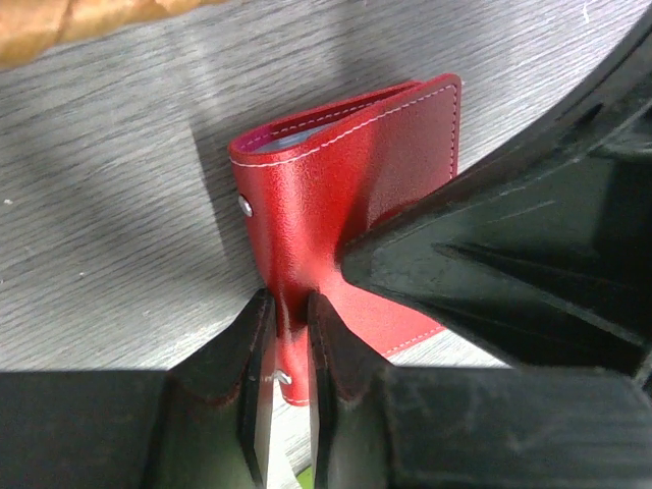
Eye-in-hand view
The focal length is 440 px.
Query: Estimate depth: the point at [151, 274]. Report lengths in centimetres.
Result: 13 cm or so.
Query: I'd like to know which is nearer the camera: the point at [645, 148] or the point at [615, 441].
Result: The point at [615, 441], it seems.
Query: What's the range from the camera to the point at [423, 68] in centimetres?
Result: Looks like 15 cm.
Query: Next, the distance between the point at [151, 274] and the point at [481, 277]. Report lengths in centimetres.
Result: Estimated: 9 cm.
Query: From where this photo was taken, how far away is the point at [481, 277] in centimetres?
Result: The point at [481, 277] sits about 12 cm away.
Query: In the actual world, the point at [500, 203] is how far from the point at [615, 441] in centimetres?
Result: ~7 cm
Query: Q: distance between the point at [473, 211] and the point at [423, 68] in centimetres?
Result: It comes to 7 cm.
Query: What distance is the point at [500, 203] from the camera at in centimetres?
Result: The point at [500, 203] sits about 10 cm away.
